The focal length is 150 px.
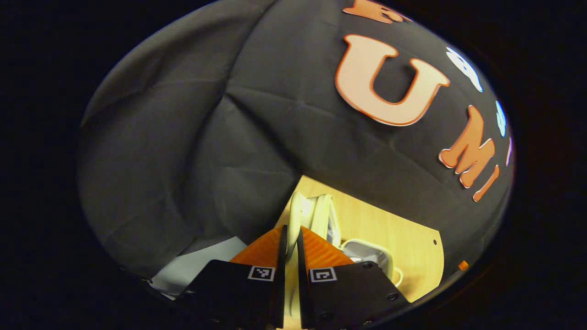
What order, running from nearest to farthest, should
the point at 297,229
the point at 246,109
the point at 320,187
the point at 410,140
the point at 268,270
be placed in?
the point at 268,270 < the point at 297,229 < the point at 410,140 < the point at 246,109 < the point at 320,187

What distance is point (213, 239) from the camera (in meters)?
0.803

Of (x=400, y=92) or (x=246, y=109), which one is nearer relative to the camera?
(x=400, y=92)

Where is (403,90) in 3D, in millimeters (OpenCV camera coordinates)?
(336, -271, 292)

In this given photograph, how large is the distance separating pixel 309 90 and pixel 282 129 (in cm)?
18.7

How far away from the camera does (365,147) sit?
0.465 m

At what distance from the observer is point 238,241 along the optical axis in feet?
3.113

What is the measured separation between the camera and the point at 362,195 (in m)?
0.588

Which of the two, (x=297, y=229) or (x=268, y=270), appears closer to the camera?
(x=268, y=270)

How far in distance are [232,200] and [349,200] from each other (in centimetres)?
57.5

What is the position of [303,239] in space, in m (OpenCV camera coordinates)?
(0.009, 0.067, 0.108)

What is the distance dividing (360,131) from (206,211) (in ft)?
2.764

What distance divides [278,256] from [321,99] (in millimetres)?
468

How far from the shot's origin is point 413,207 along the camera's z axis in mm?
529

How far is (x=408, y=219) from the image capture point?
576 millimetres

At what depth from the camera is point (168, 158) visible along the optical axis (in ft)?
1.156

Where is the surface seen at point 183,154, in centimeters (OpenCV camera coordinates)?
(-39.5, -5.6, 42.0)

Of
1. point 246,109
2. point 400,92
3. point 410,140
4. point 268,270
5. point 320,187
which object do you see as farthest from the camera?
point 320,187

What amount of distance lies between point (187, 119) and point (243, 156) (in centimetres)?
30.1

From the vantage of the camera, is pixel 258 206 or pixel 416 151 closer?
pixel 416 151

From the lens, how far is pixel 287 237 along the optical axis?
11.5 centimetres

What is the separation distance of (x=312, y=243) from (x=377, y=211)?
631 mm

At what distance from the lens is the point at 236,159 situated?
0.598 metres
